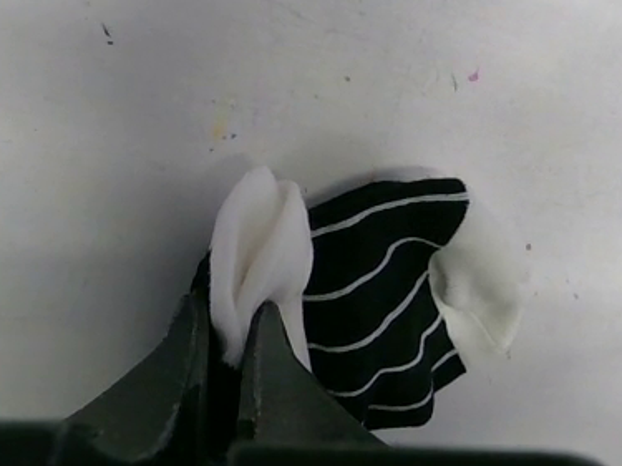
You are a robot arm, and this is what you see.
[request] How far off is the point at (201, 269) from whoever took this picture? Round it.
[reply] 16 cm.
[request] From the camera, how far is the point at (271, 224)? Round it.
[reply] 14 cm.
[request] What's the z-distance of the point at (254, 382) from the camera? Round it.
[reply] 9 cm.
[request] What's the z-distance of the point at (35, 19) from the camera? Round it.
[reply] 12 cm.
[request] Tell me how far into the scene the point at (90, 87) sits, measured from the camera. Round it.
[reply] 13 cm.
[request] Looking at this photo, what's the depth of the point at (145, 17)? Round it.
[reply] 13 cm.
